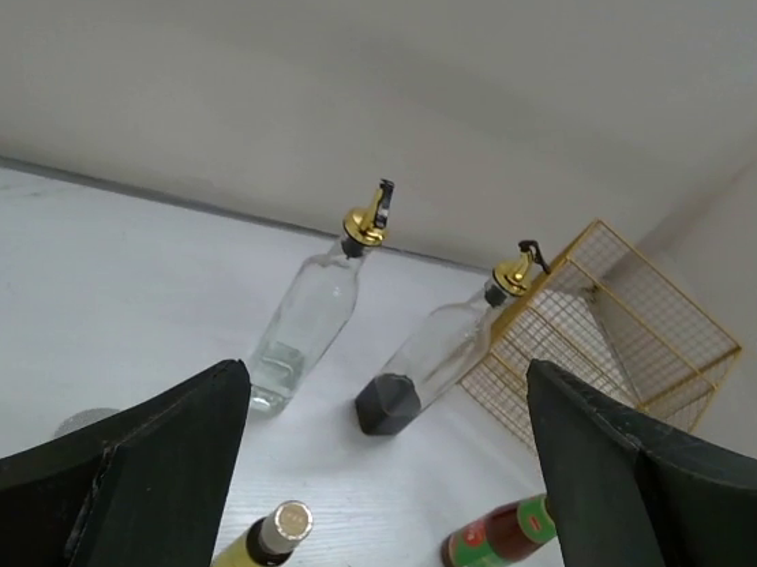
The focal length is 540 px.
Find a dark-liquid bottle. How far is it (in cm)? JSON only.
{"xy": [505, 536], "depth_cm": 49.2}
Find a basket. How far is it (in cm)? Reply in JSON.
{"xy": [602, 316], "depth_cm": 106.7}
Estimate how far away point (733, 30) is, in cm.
68.5
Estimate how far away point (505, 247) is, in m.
0.93
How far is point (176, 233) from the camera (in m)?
0.64
